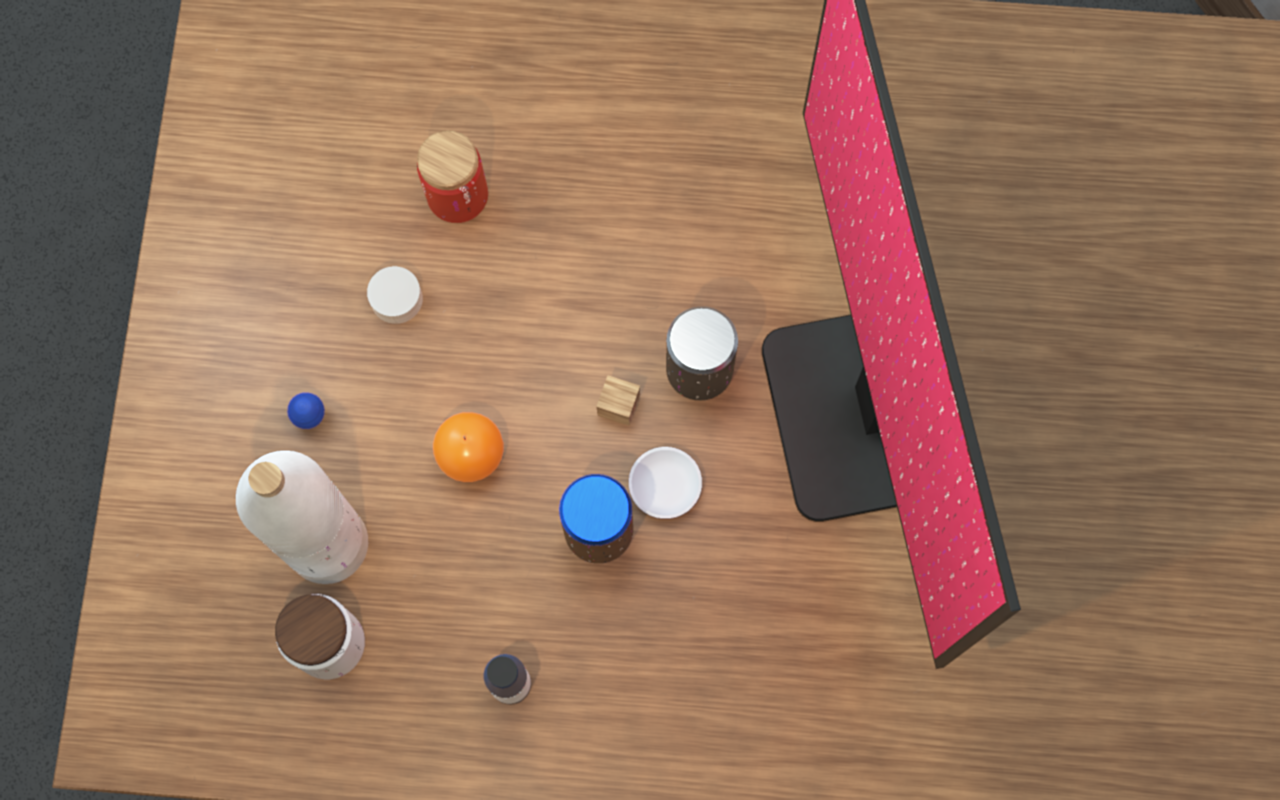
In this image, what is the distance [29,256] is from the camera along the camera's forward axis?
9.515ft

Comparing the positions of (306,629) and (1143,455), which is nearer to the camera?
(306,629)

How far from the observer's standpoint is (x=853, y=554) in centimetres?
185.6

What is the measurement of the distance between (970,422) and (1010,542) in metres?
0.53

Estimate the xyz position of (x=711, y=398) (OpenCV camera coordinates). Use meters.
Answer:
(0.078, -0.002, 1.897)

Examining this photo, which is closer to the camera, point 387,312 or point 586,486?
point 586,486

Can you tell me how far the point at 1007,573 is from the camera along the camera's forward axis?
133.7cm

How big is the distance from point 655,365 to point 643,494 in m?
0.15

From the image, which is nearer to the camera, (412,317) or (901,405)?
(901,405)

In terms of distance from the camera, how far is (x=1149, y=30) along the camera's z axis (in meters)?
2.02

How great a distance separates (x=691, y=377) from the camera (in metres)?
1.82

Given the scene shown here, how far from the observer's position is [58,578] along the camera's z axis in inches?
108.45

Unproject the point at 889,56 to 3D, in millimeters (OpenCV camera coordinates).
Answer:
(288, -396, 2011)

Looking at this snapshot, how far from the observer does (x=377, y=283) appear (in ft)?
6.28

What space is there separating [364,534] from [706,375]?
15.67 inches

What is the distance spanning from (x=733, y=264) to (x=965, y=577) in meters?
0.59

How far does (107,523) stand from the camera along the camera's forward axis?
6.137 feet
